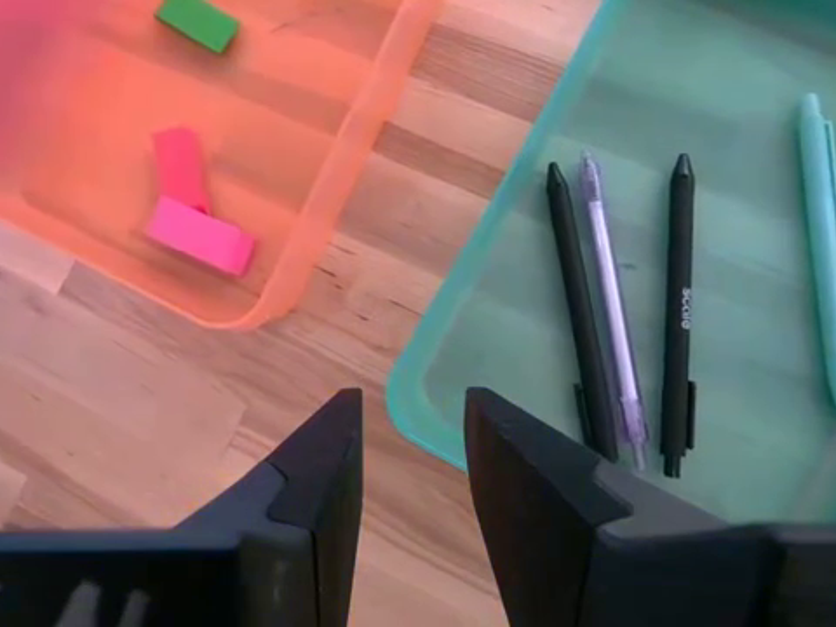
[request] is it lined up with the pink-red eraser at pixel x=183, y=229 within 40 mm or not
[reply] No
[request] Distance between end-effector fingertips and the orange bin at pixel x=51, y=80? In mm, please. Leave out the unit.
[reply] 310
[request] How far does the teal bin at pixel x=694, y=70 sit to either side of the jaws? In mm, please.
[reply] 148 to the right
[request] Fingertips: closer than 160 mm to the teal pen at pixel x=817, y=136?
[reply] No
